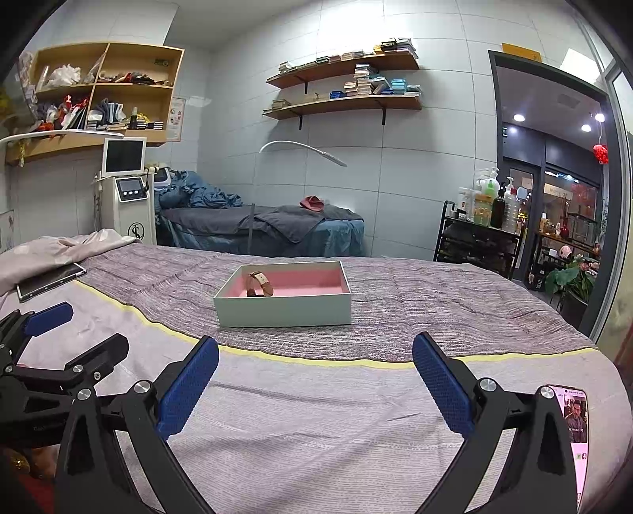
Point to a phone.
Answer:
[574, 427]

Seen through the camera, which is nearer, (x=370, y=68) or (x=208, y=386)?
(x=208, y=386)

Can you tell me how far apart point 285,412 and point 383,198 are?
145.8 cm

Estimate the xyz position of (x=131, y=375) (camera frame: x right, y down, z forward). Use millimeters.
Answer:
(-209, 123, 195)

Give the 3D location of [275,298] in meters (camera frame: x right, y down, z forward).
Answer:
(-0.055, 0.043, 0.323)

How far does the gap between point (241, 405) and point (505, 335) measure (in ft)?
1.285

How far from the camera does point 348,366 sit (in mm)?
249

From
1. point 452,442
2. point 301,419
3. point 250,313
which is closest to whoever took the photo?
point 452,442

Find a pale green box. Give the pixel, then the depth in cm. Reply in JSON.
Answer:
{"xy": [283, 307], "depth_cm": 32.7}

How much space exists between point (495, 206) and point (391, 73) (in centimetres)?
114.0

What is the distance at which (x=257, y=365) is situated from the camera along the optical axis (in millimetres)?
256

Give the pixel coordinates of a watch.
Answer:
[259,284]

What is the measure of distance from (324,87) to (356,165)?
0.703 meters

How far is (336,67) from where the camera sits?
48.93 inches

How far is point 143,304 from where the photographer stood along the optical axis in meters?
0.347

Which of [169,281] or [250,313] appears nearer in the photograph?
[250,313]

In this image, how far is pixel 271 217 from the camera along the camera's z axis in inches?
42.96

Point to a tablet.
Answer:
[50,281]

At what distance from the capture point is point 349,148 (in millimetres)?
1500

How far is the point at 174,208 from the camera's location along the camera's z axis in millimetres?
1755

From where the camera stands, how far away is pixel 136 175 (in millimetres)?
1271
